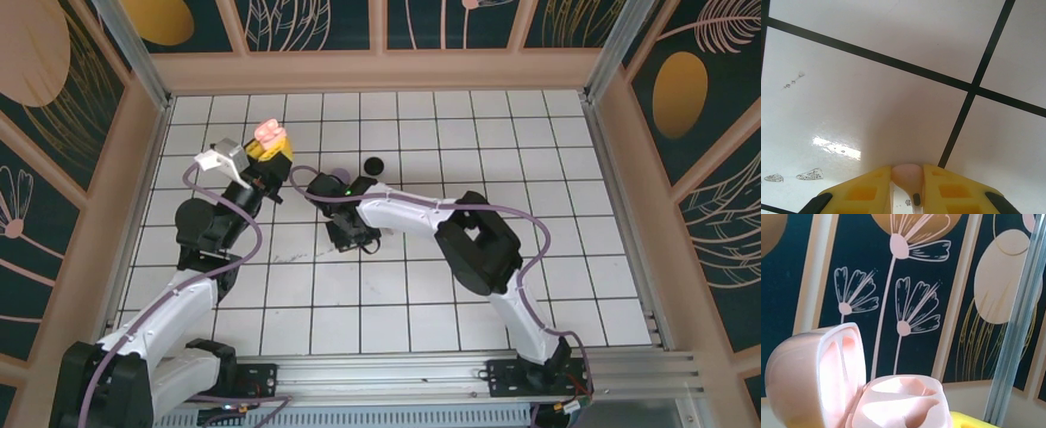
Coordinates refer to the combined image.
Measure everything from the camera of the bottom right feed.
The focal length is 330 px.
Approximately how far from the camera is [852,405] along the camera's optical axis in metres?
0.075

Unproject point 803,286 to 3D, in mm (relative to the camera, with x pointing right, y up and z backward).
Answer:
(-166, 56, -539)

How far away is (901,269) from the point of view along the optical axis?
648 millimetres

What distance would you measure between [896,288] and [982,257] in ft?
0.846

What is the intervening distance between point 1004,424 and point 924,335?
16.44 inches

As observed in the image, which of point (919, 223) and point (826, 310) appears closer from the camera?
point (826, 310)

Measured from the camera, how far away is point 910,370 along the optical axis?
29.56 inches

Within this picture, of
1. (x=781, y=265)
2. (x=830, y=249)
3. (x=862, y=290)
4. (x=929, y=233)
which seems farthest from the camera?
(x=929, y=233)

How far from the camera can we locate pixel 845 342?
0.086 m

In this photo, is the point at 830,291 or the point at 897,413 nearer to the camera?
the point at 897,413

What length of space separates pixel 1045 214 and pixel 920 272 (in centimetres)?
43.1

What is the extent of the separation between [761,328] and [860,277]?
7.57 inches

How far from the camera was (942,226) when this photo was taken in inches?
26.93

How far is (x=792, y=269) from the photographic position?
1.704ft

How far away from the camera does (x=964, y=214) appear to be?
712mm

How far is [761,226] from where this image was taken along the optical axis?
47.4 cm

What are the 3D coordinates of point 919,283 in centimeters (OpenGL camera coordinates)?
(3.5, 7.9, -68.8)
